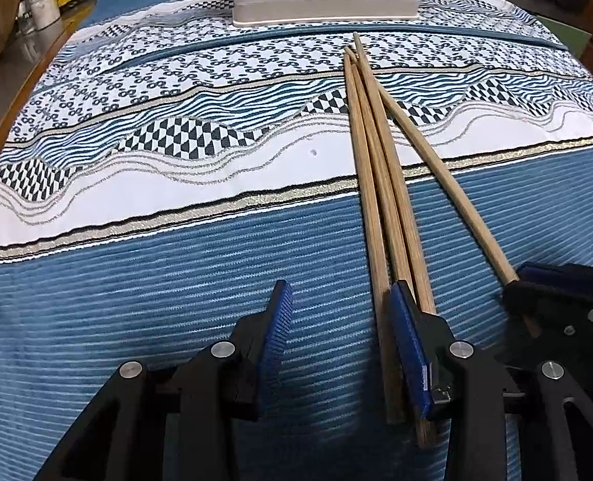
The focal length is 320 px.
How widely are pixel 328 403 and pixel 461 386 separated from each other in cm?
6.3

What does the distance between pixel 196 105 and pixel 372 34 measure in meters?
0.174

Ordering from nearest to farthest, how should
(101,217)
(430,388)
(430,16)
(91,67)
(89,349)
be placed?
(430,388)
(89,349)
(101,217)
(91,67)
(430,16)

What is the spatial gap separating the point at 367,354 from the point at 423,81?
0.198 meters

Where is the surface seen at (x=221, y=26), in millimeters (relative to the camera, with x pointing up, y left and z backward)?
(195, 77, -240)

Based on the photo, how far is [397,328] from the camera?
0.105 meters

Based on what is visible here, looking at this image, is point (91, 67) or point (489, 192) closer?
point (489, 192)

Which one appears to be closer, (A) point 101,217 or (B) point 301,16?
(A) point 101,217

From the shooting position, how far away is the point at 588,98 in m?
0.213

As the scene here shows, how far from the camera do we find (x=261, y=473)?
10.0 cm

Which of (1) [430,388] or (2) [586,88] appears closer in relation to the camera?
(1) [430,388]

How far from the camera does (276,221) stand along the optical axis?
5.93 inches

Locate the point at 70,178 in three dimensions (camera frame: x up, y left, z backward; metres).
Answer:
(0.035, 0.149, -0.164)

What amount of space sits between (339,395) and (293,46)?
0.243 m

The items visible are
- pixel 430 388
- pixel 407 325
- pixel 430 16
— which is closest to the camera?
pixel 430 388

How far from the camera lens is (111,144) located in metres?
0.176

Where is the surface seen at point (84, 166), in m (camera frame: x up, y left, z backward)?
(0.043, 0.139, -0.168)

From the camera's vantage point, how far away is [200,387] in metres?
0.071

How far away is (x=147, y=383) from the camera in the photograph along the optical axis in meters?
0.072

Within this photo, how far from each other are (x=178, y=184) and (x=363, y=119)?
4.49 inches

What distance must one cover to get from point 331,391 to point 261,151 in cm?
12.6

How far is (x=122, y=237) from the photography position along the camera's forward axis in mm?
147

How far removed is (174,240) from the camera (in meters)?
0.146
